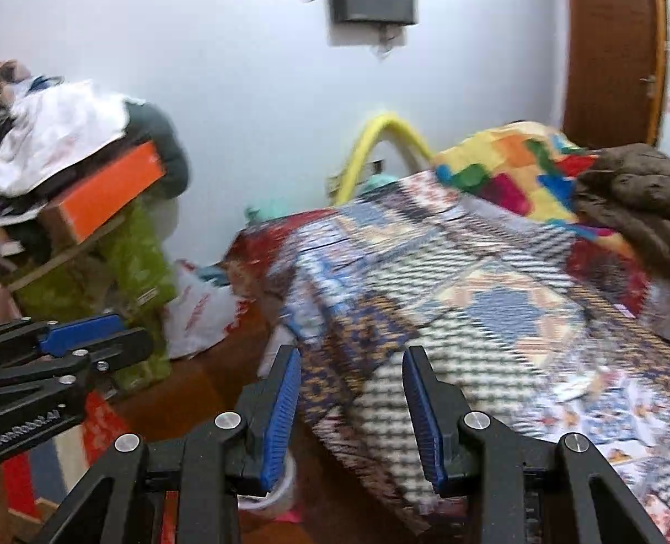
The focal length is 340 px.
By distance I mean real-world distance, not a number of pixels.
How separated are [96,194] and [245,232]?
13.28 inches

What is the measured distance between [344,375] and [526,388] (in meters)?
0.276

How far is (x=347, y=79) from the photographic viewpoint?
4.129 ft

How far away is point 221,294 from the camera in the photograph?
1079 mm

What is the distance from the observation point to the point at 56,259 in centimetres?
56.3

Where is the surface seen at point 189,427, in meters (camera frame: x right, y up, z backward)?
(-0.427, -0.450, -0.851)

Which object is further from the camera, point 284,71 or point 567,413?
point 284,71

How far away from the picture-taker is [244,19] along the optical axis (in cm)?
92.5

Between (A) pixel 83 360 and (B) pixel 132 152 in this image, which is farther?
(B) pixel 132 152

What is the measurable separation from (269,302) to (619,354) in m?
0.641

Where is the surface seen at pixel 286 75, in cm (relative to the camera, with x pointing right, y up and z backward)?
(-18.9, 74.2, -112.7)

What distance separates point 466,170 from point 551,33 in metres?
2.297

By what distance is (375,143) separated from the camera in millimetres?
1493

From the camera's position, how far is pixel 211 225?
49.97 inches

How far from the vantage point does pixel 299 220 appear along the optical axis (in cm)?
68.0

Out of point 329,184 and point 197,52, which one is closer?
point 197,52

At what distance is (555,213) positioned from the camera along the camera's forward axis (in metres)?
0.701
